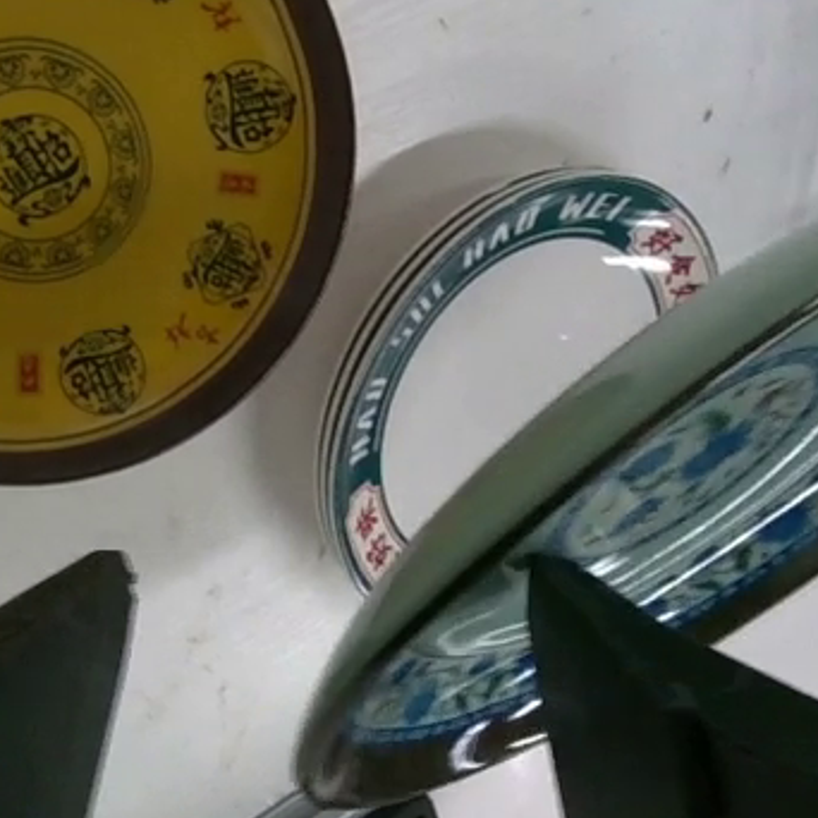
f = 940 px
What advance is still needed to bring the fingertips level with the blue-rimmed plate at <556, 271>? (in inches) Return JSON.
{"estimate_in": 7.0}

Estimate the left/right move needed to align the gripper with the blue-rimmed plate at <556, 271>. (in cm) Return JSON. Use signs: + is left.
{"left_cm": -7.5}

